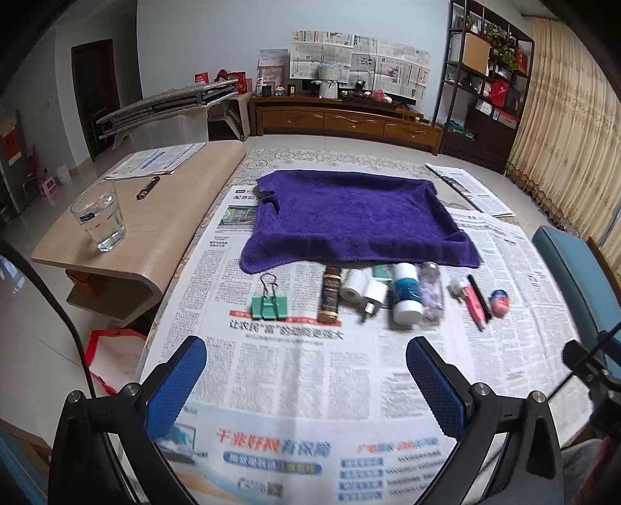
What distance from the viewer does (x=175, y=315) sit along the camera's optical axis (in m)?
0.27

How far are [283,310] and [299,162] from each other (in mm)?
442

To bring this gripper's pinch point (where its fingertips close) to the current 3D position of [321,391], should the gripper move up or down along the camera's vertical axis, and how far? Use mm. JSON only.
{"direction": "down", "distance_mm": 89}

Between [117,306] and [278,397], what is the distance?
0.41 metres

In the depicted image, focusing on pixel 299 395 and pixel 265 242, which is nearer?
pixel 299 395

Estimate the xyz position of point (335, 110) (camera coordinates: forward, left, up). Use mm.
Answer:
(1761, -254, 1407)

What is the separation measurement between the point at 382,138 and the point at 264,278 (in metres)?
2.17

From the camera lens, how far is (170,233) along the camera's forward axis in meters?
0.32

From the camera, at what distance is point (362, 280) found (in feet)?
0.94

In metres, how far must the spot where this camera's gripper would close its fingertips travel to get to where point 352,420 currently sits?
0.14

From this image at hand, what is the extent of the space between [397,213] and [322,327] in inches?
11.06

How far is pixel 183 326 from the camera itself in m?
0.26

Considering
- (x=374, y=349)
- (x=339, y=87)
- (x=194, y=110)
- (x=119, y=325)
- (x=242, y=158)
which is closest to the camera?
(x=374, y=349)

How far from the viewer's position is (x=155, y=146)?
1.24 metres

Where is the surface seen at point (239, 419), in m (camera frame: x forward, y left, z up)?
(0.197, 0.067, -0.147)

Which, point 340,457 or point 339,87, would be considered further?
point 339,87

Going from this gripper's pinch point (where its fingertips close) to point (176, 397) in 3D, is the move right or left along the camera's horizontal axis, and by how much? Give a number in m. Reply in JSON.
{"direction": "left", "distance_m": 0.051}

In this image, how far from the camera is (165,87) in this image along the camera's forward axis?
171.5cm

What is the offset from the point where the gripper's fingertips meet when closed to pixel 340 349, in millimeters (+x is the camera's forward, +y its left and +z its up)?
(123, -38, -53)

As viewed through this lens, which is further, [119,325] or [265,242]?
[119,325]

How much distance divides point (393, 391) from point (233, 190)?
1.515 feet

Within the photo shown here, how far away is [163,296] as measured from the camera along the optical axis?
29.0 cm

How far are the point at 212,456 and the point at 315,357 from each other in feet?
0.51

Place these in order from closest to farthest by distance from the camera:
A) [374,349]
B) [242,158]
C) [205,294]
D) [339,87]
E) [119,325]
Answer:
[374,349] < [205,294] < [119,325] < [242,158] < [339,87]

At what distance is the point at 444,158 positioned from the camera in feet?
6.31

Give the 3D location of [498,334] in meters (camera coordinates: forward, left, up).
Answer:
(0.259, -0.282, -0.094)

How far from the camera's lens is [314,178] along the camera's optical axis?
46.1 cm
